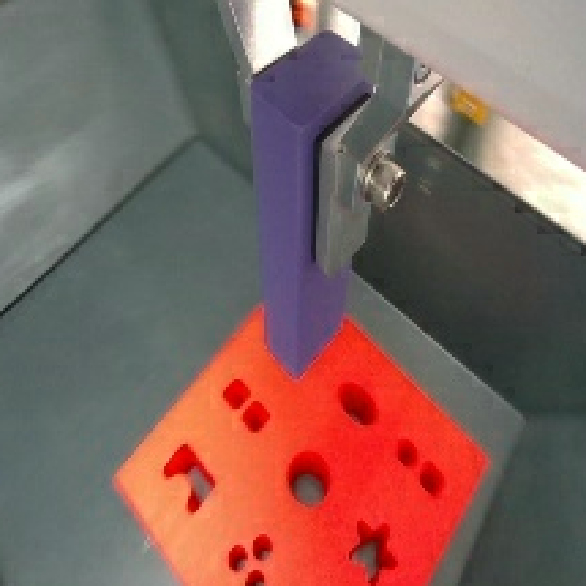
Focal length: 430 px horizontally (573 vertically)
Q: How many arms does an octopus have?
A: An octopus has eight arms.
Q: Which would the camera see as farther away: the spot at pixel x=153, y=238 or the spot at pixel x=320, y=399?
A: the spot at pixel x=153, y=238
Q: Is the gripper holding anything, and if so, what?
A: Yes, the gripper is holding a long purple block between its metal jaws.
Q: Guess how far the board at x=208, y=456 is from the lens. Roughly is fine.
A: 0.36 m
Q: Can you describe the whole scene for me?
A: A metal gripper holds a long purple block upright over a bright red board. The board has holes of several shapes, including round ones, a star and some small paired openings. It lies on a grey surface with grey walls around it.
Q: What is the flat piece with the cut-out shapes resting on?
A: The red board with the cut-out shapes is resting on a grey surface.
